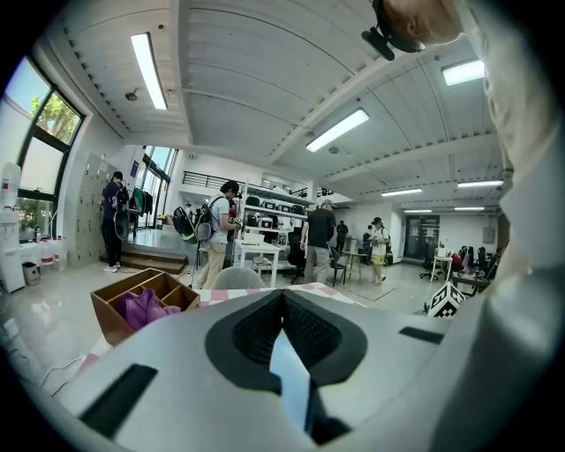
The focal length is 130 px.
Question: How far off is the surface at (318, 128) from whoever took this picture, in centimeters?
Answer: 204.6 centimeters

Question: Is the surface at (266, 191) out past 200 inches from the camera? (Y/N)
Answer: N

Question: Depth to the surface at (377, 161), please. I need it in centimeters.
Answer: 256.7 centimeters

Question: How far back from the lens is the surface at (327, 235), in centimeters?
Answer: 201.6 centimeters

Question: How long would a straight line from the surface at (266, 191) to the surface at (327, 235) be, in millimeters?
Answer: 1607 millimeters

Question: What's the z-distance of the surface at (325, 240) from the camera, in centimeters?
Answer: 201.1 centimeters

